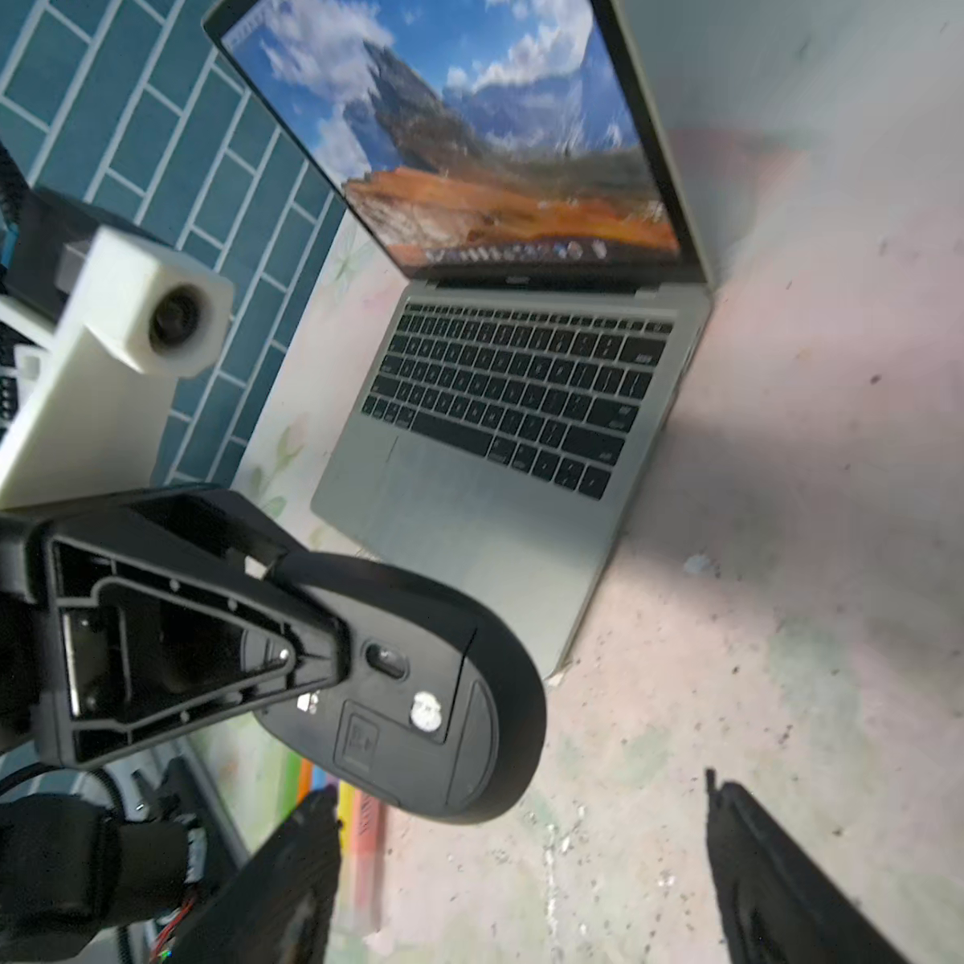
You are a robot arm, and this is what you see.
How far do I need to slide sideways to line up with the laptop located at x=473, y=122? 2.2cm left
Looking through the gripper camera, what's the vertical distance between the gripper's aim line and the laptop located at x=473, y=122? 12.5cm up
Distance the end effector must still advance to draw level with the laptop located at x=473, y=122? around 26.6cm
